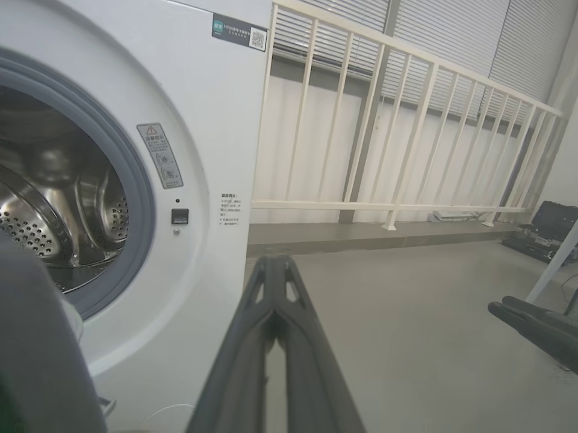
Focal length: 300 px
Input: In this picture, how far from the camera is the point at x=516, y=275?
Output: About 166.4 cm.
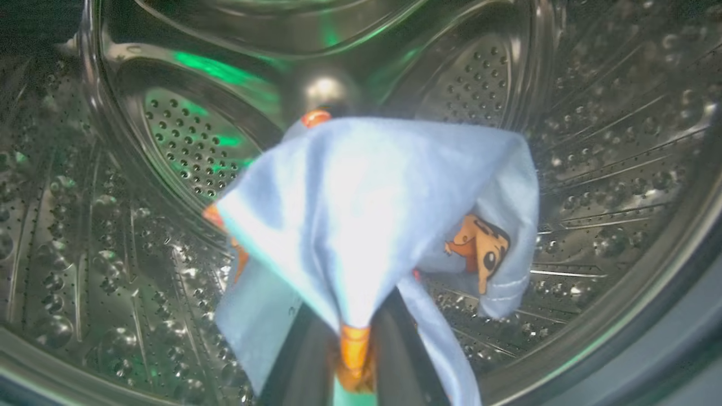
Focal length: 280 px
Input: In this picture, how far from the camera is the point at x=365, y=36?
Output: About 28.0 cm.
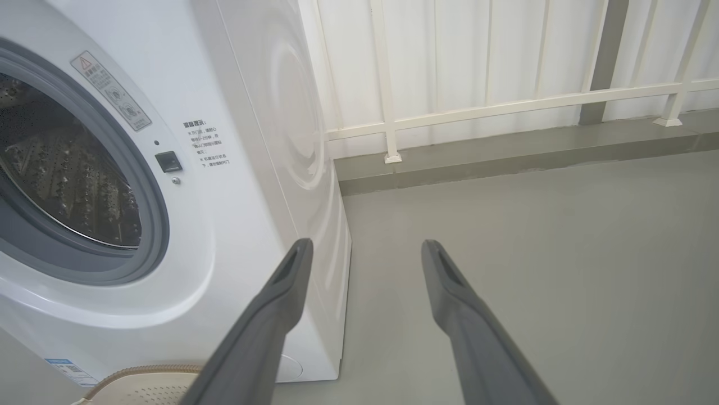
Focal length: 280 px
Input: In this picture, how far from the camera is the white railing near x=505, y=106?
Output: About 108.1 cm.
